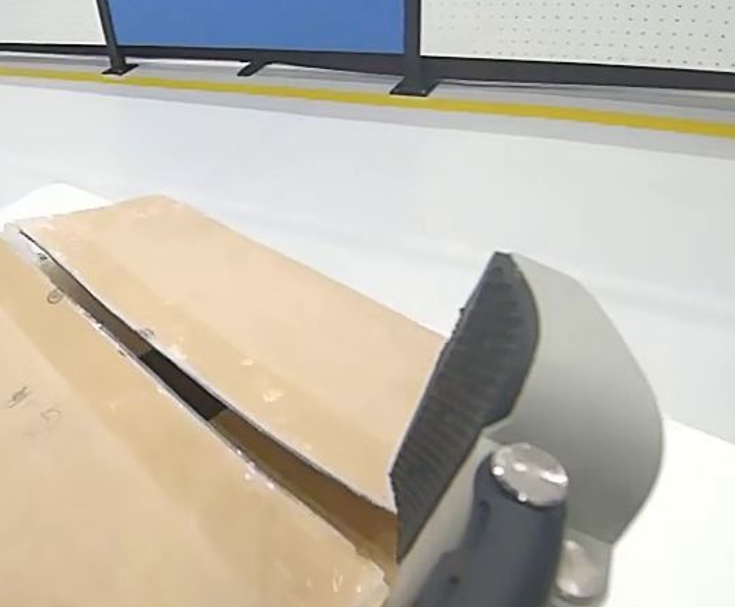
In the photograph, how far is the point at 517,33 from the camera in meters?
2.345

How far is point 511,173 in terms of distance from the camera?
1.967 meters

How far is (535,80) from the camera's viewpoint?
242.4cm

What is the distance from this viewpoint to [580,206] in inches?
71.98

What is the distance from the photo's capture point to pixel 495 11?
2.320 metres

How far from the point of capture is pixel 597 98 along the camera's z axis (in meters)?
2.354

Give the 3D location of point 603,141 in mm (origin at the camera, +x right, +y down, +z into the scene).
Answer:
(641, -438, 2103)

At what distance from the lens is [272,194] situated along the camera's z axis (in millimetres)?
1920

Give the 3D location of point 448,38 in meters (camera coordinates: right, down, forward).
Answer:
(0.275, -0.894, 2.427)

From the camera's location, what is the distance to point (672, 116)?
2.214m

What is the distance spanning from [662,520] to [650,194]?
1543mm

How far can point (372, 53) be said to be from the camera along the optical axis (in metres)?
2.484

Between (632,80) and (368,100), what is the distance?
0.818 metres

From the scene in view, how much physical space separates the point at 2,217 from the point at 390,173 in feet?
4.472

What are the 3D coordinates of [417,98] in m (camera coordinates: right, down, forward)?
(0.165, -0.683, 2.439)

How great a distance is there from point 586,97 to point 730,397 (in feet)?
4.276
